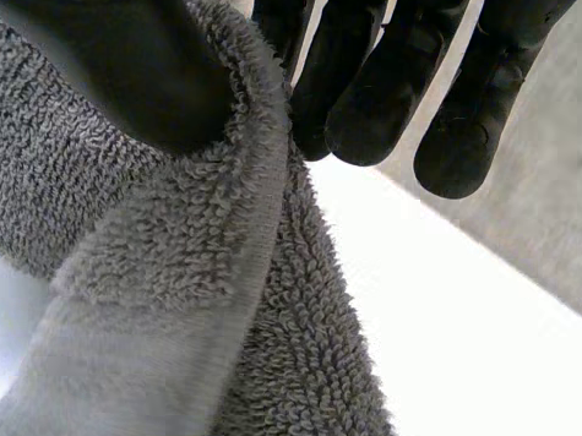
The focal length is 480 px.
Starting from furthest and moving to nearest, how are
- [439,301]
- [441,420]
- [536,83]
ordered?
[536,83]
[439,301]
[441,420]

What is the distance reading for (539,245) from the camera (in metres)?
0.587

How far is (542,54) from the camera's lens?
0.559 metres

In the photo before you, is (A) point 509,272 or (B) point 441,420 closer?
(B) point 441,420

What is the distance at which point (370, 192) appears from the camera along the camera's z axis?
63.4 cm

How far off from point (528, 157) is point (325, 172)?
25.3cm

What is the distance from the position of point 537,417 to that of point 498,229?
0.288m

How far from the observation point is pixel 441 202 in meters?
0.663

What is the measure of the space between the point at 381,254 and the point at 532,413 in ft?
0.648

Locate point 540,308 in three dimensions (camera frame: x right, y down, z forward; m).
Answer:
(0.279, 0.101, 0.537)

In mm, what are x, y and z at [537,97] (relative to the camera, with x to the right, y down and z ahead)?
(297, -145, 568)

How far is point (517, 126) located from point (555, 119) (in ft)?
0.143

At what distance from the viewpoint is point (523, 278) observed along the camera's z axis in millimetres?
584

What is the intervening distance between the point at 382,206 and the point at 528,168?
184 mm

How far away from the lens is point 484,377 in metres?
0.395

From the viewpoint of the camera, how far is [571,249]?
0.563m

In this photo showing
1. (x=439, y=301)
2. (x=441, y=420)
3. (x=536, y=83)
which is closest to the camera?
(x=441, y=420)

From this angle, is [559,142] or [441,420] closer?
[441,420]

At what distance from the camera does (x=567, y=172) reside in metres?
0.556

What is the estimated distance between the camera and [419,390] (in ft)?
1.169

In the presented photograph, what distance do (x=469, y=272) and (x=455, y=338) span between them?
14.4 centimetres

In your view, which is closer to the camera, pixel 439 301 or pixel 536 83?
pixel 439 301

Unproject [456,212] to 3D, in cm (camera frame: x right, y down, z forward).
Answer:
(22.5, -0.8, 65.3)
